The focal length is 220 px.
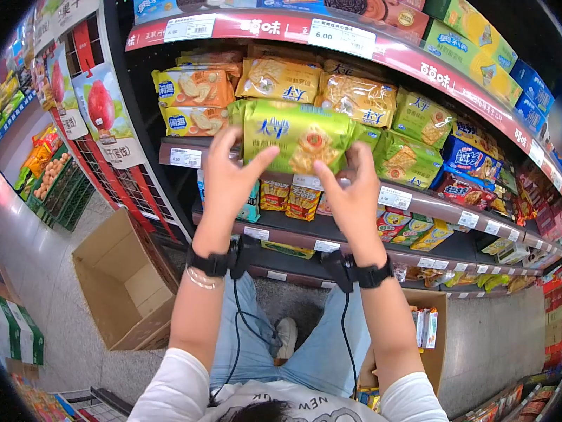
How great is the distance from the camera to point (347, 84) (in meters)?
0.312

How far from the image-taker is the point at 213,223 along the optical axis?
0.247 meters

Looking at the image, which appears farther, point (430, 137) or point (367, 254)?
point (430, 137)

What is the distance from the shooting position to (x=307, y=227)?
677 mm

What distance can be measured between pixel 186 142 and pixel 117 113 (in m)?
0.171

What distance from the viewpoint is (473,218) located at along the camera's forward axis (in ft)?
1.311

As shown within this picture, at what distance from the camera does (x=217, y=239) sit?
0.254 metres

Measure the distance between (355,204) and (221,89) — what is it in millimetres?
298

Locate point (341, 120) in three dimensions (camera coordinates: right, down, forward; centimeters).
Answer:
(7.0, -10.7, 23.5)

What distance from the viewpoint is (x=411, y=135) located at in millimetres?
352

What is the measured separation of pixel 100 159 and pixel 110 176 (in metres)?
0.095

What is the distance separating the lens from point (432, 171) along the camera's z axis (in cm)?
35.0

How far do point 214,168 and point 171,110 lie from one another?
0.840 feet

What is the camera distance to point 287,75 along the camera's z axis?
0.327m

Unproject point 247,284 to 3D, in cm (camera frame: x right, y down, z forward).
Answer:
(-9.9, 21.8, 61.3)

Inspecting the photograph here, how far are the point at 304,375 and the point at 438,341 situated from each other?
2.150 feet

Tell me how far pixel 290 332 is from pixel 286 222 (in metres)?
0.458

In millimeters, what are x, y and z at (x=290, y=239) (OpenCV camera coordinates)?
(28, 88, 678)

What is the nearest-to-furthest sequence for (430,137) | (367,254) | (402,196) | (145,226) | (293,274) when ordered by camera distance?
(367,254) → (430,137) → (402,196) → (145,226) → (293,274)

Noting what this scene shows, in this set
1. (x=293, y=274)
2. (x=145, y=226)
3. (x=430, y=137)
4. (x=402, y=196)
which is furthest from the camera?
(x=293, y=274)

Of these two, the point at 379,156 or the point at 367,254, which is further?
the point at 379,156

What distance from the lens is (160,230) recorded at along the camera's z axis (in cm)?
70.7
